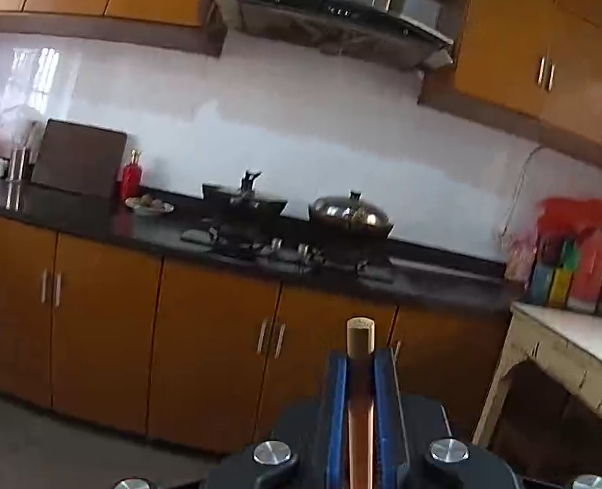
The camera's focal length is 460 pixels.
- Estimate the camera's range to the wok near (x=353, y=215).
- About 1.55m.
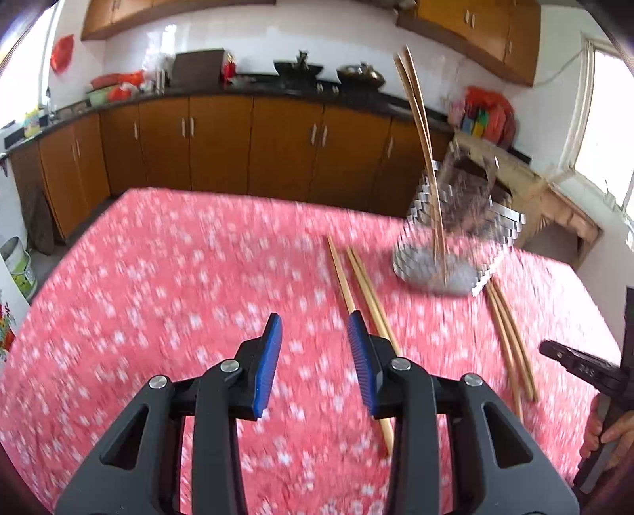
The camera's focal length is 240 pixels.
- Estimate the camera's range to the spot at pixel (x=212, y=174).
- About 1.31m.
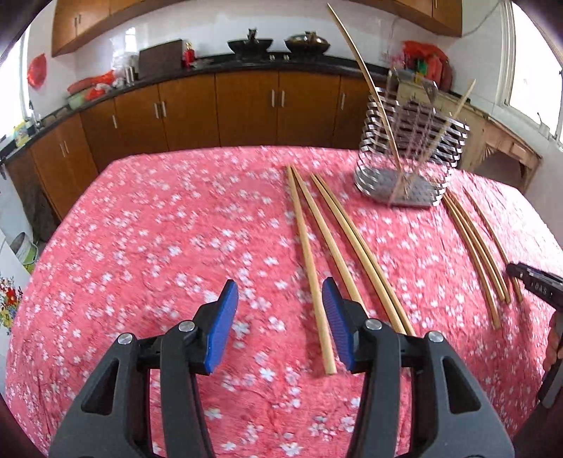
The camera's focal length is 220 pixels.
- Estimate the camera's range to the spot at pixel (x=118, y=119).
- About 1.04m.
